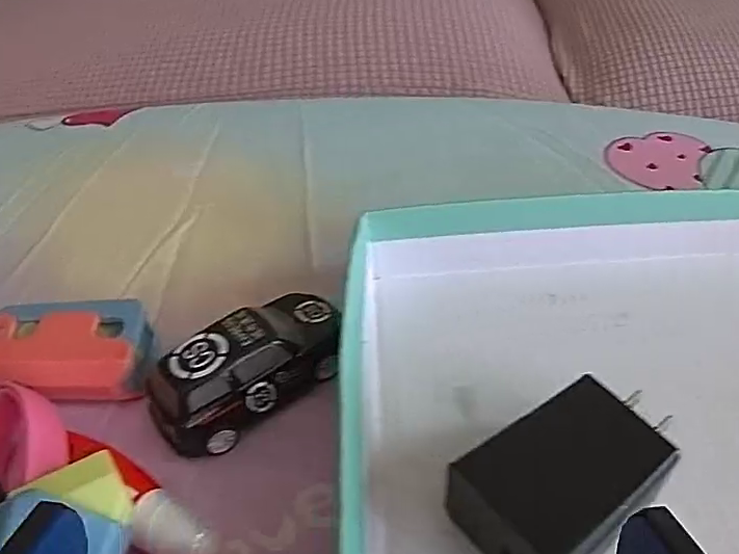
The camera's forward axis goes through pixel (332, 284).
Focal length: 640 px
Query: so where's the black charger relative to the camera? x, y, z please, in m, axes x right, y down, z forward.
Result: [0.052, 0.040, 0.147]
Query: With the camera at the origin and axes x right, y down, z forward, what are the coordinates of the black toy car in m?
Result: [-0.030, 0.014, 0.196]
